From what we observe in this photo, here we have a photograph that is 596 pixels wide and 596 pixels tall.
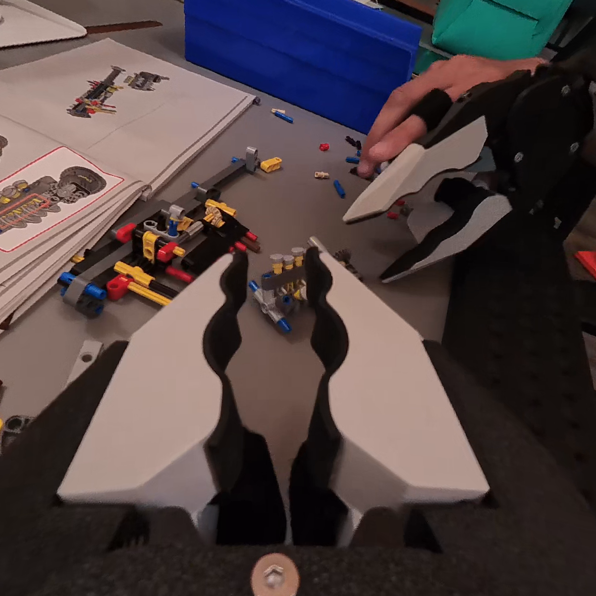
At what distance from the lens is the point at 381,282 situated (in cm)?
30.6

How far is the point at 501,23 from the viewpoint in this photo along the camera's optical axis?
1.129m

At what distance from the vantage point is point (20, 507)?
2.32 inches

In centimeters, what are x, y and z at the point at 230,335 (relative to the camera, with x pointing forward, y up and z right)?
(10.2, -1.0, -1.8)

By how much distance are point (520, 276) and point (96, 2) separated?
68.1 centimetres

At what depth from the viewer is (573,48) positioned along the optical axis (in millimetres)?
1223

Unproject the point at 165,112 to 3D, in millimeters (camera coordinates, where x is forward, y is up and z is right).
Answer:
(391, 184, -132)

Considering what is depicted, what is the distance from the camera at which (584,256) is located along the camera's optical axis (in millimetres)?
2065

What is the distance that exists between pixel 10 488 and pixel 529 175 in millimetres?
313

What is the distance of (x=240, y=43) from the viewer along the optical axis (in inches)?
19.14

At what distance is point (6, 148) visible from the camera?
25.8 centimetres

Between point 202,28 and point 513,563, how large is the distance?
58.3cm

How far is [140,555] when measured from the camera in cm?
5.1

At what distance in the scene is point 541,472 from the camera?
68 mm

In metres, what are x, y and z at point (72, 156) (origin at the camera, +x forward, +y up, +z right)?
(0.275, 0.099, -0.160)
